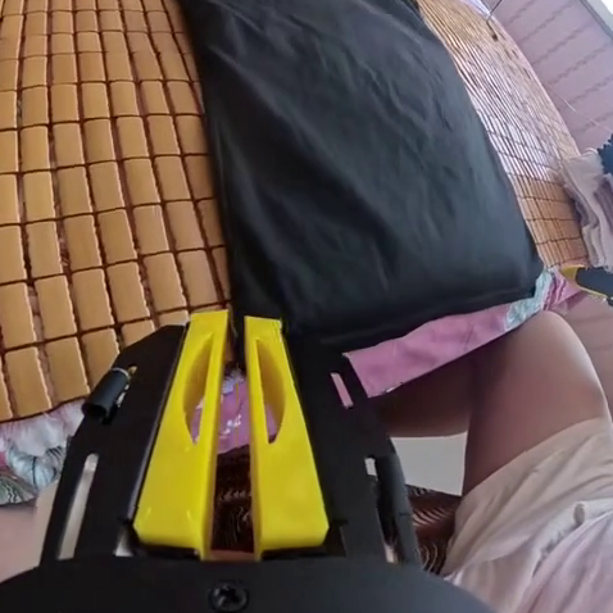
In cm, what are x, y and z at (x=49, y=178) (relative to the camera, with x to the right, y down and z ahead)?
(-19.9, -10.4, 22.6)

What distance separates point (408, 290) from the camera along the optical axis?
1.269 ft

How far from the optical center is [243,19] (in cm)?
35.5

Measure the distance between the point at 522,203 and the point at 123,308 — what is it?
2.298ft

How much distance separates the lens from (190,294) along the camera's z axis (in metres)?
0.267

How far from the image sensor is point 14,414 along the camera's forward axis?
0.592ft

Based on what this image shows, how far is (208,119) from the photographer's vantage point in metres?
0.309

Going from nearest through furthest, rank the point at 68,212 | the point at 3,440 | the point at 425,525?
the point at 3,440 < the point at 68,212 < the point at 425,525

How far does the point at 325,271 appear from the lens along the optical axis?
1.094 ft

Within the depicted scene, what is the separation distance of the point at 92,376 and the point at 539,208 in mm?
820

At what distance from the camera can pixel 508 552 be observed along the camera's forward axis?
11.03 inches

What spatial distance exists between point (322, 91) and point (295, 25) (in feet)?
0.401

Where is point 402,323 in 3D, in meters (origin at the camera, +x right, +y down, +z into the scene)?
(0.102, 0.018, 0.381)

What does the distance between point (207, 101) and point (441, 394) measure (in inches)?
26.31

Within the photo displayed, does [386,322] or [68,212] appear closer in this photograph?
[68,212]

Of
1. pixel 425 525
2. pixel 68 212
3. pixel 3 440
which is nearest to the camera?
pixel 3 440

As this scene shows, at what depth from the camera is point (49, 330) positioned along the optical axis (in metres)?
0.206

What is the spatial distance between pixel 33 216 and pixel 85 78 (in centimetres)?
15.3

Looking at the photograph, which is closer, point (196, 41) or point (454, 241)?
point (196, 41)

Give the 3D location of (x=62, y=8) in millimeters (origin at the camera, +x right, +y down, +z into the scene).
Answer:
(-257, -346, 259)

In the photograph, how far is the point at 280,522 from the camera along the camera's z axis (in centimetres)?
6.2

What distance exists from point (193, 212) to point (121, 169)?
0.236ft

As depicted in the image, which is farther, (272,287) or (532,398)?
(532,398)
